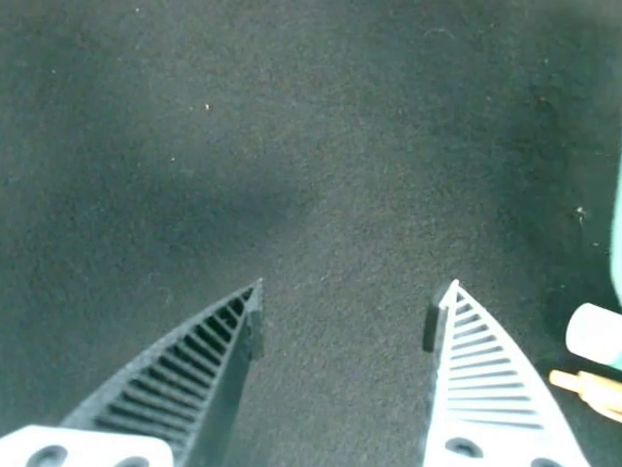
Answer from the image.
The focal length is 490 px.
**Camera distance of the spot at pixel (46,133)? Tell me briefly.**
Along the camera's viewing axis, the spot at pixel (46,133) is 0.205 m out.

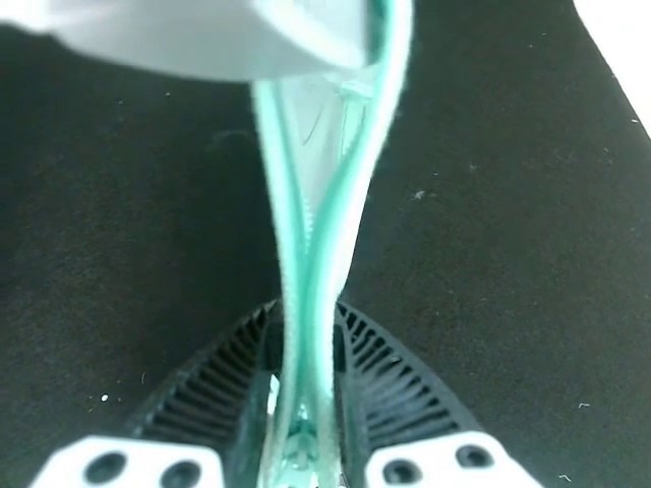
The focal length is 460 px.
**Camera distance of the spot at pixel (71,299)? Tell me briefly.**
Along the camera's viewing axis, the spot at pixel (71,299) is 0.224 m out.

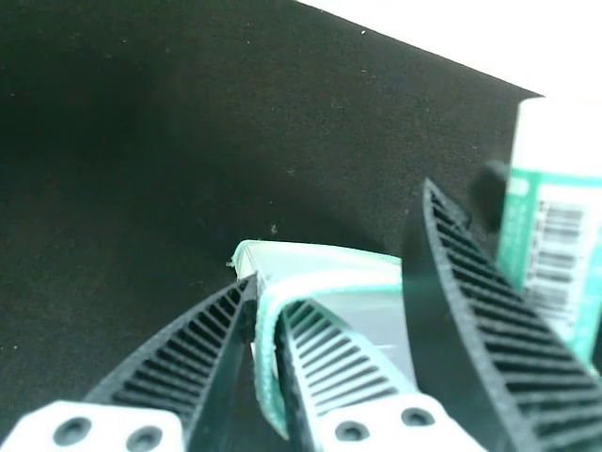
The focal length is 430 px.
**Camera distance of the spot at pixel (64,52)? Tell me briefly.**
Along the camera's viewing axis, the spot at pixel (64,52) is 0.237 m out.

